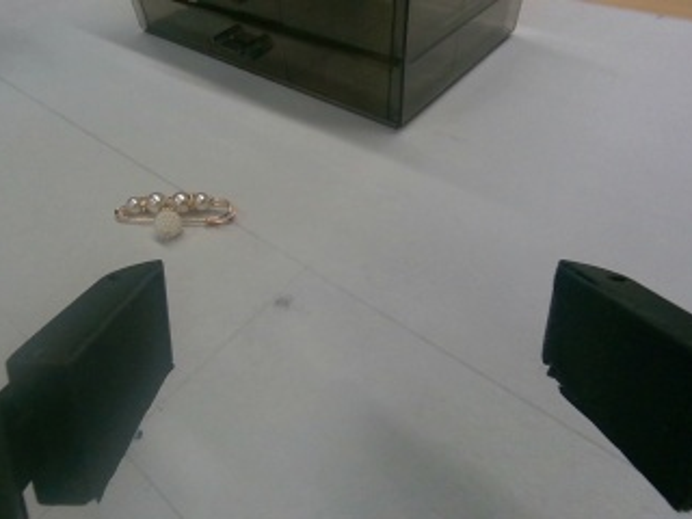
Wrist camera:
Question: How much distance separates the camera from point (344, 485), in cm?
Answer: About 13.7 centimeters.

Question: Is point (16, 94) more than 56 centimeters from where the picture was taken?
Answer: No.

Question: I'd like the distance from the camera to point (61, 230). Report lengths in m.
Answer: About 0.209 meters.

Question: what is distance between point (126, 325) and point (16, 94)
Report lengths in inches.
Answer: About 12.1 inches.

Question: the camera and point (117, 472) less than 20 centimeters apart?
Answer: Yes.

